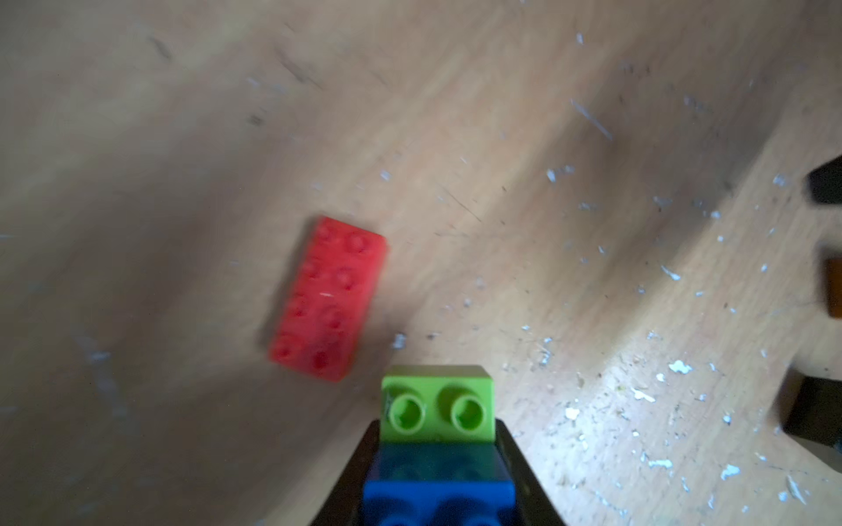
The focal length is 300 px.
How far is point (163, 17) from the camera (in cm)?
16.3
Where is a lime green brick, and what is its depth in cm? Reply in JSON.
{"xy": [437, 399], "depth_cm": 8.0}
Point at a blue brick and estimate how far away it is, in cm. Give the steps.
Position in the image: (431, 485)
Edge pixels: (365, 484), (512, 484)
Apparent size = 512 - 365 = 147 px
True size: about 3.2 cm
Depth = focal length * true size / apparent size = 300 * 3.2 / 147 = 6.5 cm
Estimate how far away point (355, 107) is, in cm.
16.2
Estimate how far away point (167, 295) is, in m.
0.141
